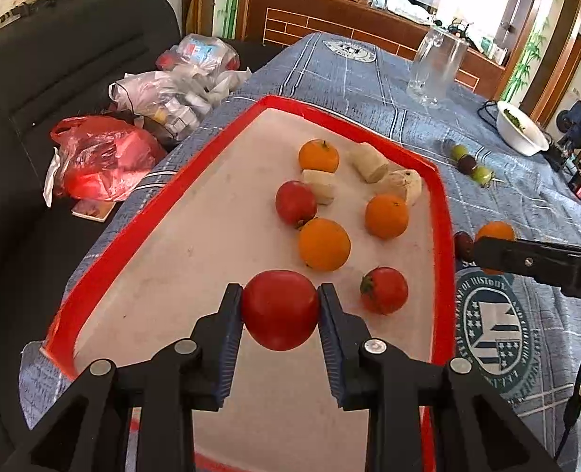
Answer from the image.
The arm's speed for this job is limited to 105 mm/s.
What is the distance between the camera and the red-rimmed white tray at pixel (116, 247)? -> Approximately 14 cm.
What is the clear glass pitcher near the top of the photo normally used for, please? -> Holding and pouring drinks
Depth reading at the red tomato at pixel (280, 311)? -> Approximately 10 cm.
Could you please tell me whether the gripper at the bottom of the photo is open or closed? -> Closed around an object
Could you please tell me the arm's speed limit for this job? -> 105 mm/s
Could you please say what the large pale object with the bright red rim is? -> It is a tray with a pale inside and a red rim.
